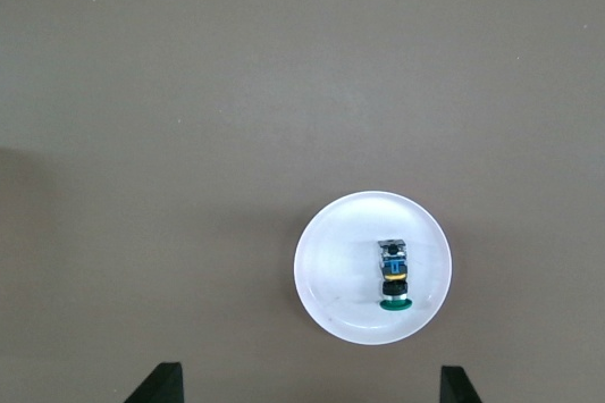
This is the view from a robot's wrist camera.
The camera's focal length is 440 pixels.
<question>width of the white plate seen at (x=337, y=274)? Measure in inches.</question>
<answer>That'd be about 7.3 inches.</answer>
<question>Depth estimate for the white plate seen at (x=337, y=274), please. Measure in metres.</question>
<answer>0.532 metres or so.</answer>
